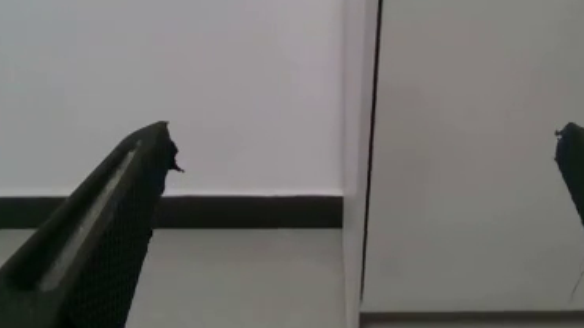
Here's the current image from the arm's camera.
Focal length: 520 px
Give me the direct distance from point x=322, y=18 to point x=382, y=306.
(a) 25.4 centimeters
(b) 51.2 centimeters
(a)
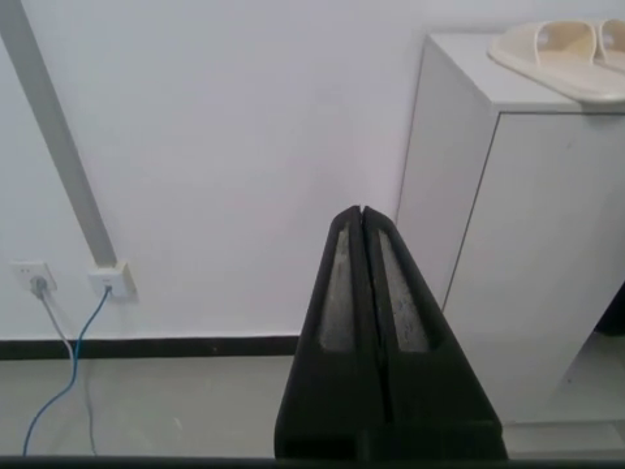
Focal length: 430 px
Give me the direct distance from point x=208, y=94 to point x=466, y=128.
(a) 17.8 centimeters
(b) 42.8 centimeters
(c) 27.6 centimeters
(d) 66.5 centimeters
(c)
